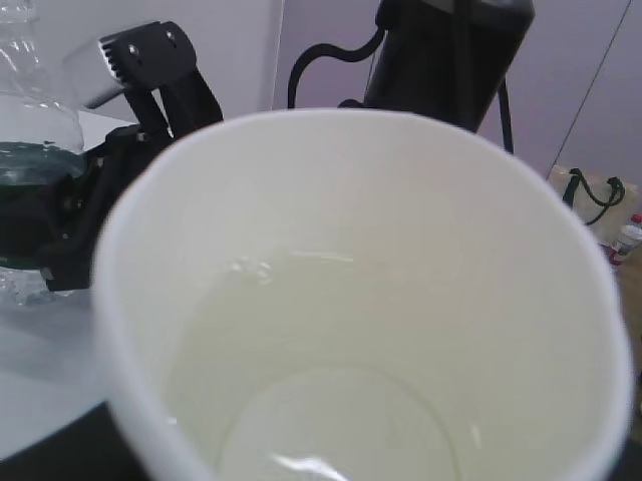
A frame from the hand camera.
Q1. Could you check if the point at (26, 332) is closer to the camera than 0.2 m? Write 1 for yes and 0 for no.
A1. 0

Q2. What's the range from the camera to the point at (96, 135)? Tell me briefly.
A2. Looks like 0.46 m.

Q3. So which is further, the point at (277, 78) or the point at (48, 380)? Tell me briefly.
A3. The point at (277, 78), by depth.

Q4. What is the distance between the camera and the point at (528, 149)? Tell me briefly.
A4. Depth: 1.88 m.

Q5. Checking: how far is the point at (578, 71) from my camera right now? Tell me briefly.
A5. Around 1.71 m.

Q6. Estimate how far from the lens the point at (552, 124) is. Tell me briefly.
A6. Somewhere near 1.82 m.

